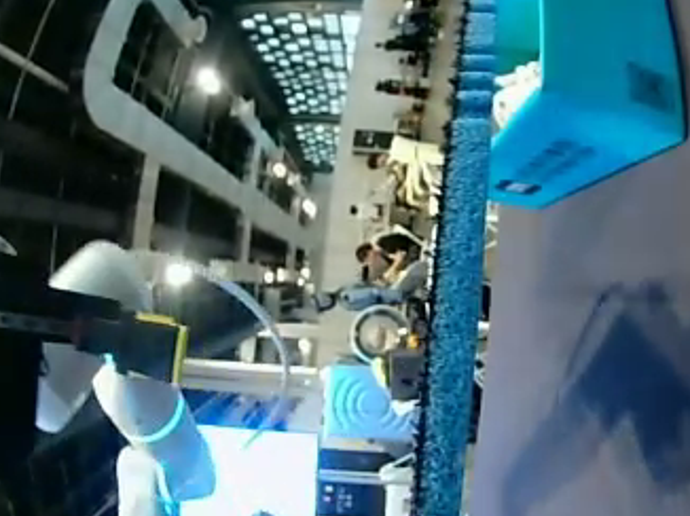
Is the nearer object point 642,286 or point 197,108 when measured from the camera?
point 642,286

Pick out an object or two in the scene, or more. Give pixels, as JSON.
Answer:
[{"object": "insole", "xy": [449, 265]}]

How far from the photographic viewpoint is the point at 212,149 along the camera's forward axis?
26.224 feet

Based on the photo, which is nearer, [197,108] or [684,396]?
[684,396]

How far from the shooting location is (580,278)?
48.0cm

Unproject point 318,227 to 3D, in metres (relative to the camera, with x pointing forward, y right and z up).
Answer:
(8.420, -0.506, 0.587)

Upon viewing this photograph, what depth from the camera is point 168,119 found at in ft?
21.535

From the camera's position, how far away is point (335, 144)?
8.331 metres

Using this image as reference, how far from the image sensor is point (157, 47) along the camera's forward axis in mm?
5866

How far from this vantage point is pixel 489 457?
0.743 m

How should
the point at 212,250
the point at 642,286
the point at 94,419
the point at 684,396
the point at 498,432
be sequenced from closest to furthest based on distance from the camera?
the point at 684,396
the point at 642,286
the point at 498,432
the point at 94,419
the point at 212,250

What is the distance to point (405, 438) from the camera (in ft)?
10.029

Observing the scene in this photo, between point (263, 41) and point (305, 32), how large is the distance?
0.874 meters

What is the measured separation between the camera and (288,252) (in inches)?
328.81

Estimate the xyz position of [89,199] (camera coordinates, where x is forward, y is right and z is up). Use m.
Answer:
(5.140, -3.344, 0.933)

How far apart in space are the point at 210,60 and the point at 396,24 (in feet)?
10.647

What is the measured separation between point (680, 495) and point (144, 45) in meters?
7.177

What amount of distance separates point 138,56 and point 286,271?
4.696m
